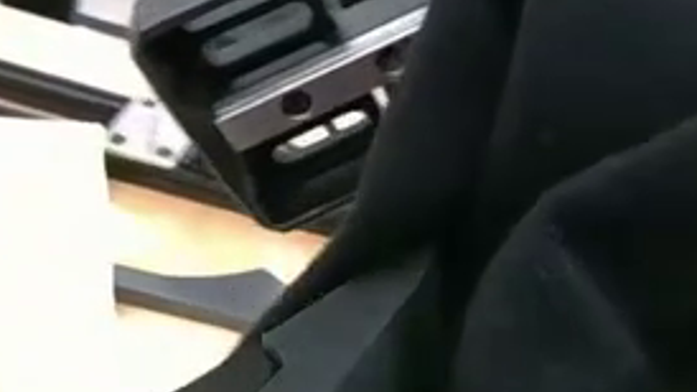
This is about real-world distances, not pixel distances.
As the crow flies, point <400, 370> to point <192, 100> is 0.094 m.
From the look of it, point <77, 362> is 0.439 m from the camera.
When point <184, 26> and point <138, 283> are compared by camera distance, the farther is point <138, 283>.
Seen from the camera, point <538, 324> lies at a depth of 0.090 m.
The estimated depth of point <400, 370> from the camera is 0.087 m.
The photo places point <527, 72> at a depth of 0.093 m.
